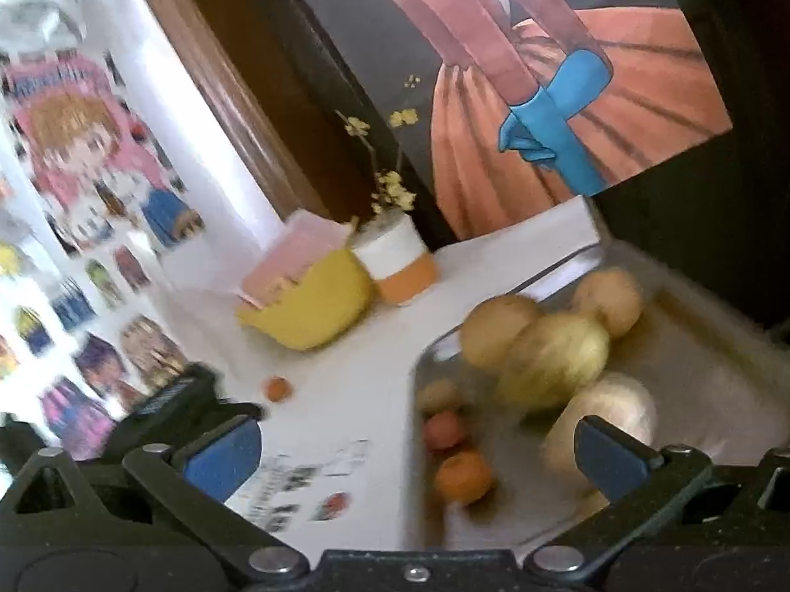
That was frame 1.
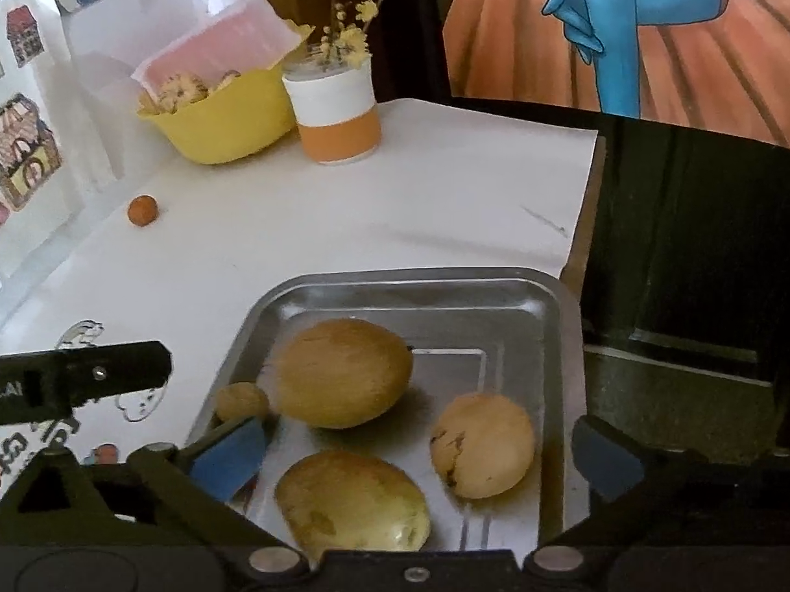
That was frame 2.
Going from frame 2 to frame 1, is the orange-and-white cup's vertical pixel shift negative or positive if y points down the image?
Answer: positive
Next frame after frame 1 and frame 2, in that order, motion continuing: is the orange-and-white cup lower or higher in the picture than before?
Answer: higher
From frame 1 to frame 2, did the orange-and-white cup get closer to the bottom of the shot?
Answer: no
